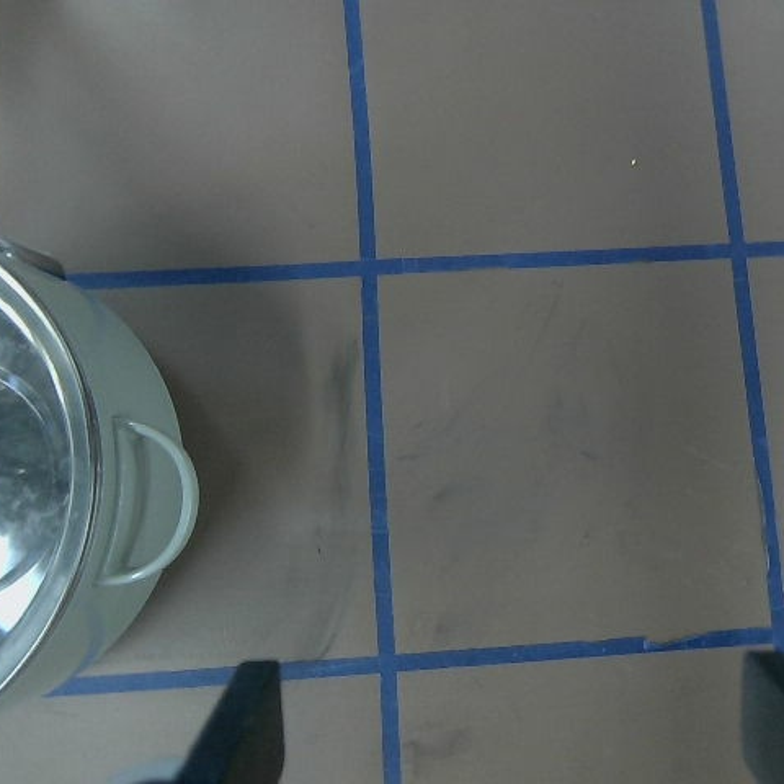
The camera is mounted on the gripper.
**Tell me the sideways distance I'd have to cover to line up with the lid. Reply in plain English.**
I'd say 24.6 cm to the left.

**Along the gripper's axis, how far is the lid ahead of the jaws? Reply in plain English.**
About 24.0 cm.

